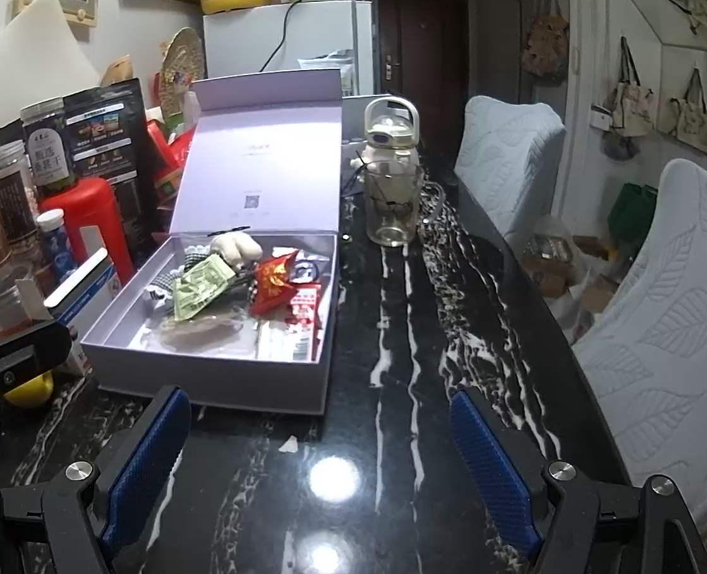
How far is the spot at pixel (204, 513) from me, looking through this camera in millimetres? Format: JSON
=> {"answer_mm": 225}
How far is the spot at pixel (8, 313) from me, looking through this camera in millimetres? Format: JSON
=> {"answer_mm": 268}
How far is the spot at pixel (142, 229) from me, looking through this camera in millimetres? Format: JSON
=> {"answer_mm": 514}
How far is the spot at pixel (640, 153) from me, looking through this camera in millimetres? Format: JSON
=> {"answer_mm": 1674}
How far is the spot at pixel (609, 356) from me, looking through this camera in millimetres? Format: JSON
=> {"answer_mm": 514}
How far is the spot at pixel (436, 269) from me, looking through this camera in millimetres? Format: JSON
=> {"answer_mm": 511}
